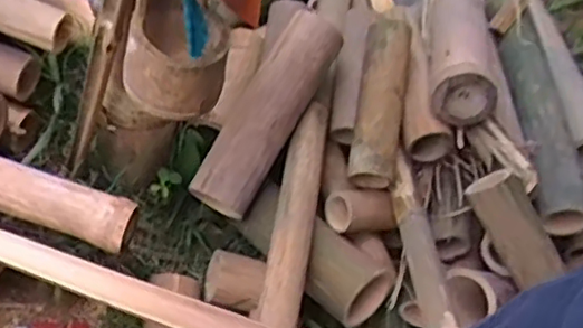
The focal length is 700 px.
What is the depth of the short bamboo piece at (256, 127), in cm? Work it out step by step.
Edges: (322, 14), (210, 207)
Actual size: about 26.8 cm
Apparent size = sqrt((322 - 210)^2 + (207 - 14)^2) = 223 px
Depth = focal length * actual size / apparent size = 700 * 26.8 / 223 = 84.1 cm
